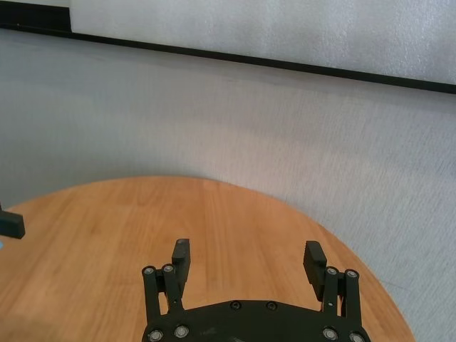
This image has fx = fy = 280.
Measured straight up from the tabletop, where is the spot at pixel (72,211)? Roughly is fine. 0 inches
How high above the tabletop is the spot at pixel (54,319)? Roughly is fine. 0 inches
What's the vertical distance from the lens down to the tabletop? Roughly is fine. 11 inches
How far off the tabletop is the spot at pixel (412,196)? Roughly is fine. 3 inches
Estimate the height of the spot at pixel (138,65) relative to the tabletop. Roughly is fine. 8 inches
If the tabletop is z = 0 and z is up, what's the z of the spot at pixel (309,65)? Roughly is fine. 10 inches
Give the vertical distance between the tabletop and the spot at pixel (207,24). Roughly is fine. 11 inches
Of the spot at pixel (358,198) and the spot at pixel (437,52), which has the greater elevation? the spot at pixel (437,52)
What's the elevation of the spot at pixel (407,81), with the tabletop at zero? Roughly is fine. 10 inches
